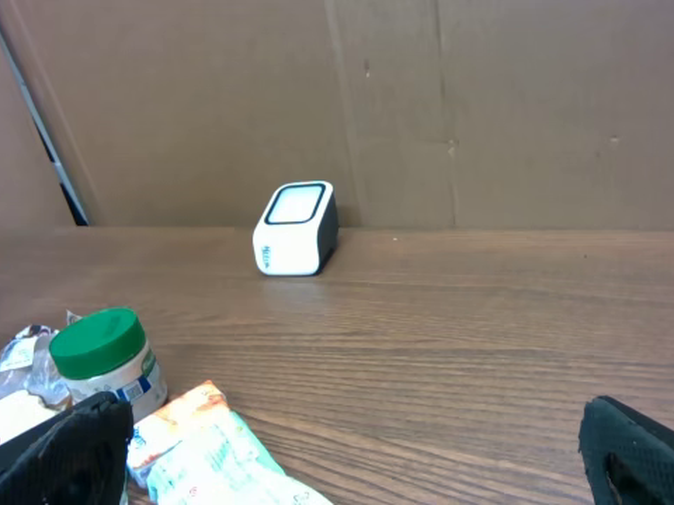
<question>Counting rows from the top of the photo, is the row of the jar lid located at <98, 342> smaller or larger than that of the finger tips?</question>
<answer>smaller</answer>
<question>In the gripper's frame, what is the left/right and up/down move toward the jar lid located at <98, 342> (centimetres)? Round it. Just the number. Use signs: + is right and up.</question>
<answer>(-20, -14)</answer>
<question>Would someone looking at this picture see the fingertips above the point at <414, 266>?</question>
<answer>no</answer>
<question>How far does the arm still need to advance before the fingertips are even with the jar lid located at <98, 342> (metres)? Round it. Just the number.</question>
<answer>0.21</answer>
